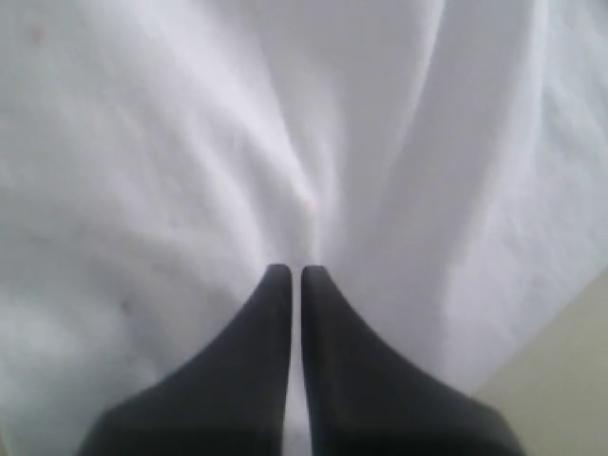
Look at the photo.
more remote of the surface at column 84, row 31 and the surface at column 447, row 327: the surface at column 447, row 327
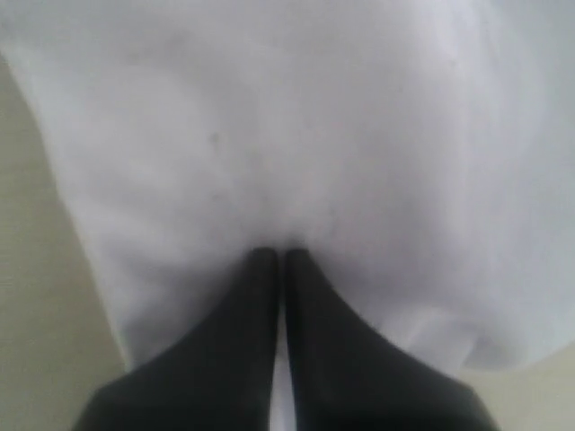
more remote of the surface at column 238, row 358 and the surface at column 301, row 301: the surface at column 301, row 301
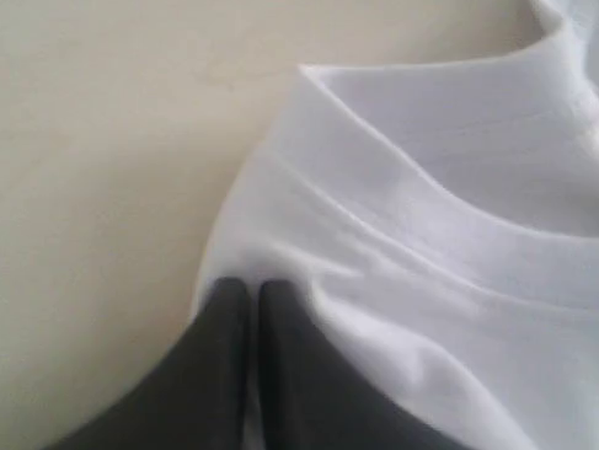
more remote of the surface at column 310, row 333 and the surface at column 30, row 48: the surface at column 30, row 48
